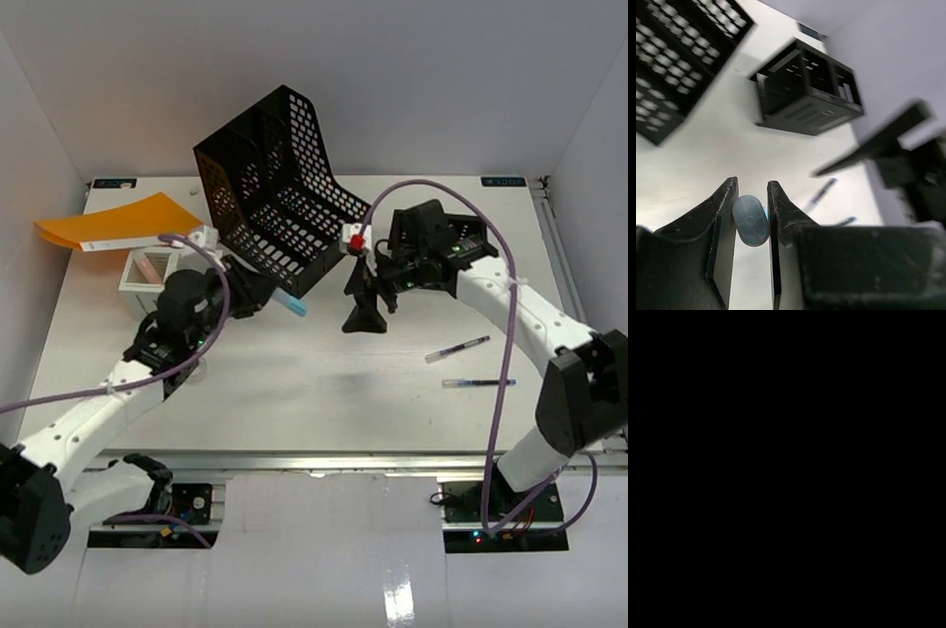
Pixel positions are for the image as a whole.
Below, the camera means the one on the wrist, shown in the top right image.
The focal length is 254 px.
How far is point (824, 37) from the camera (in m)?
0.847
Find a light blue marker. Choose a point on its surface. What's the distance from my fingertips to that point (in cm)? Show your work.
Where the fingertips would meet: pixel (753, 186), depth ≈ 14.9 cm
Light blue marker: pixel (750, 221), depth ≈ 11.4 cm
Ahead = object depth - fingertip depth = 11.4 - 14.9 = -3.5 cm
Right of the fingertips ≈ 0.0 cm
Down from the fingertips ≈ 1.2 cm
Distance = sqrt(ahead^2 + right^2 + down^2) = sqrt((-3.5)^2 + 0.0^2 + 1.2^2) = 3.7 cm
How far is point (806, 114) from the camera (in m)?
0.464
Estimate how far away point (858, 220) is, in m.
0.617
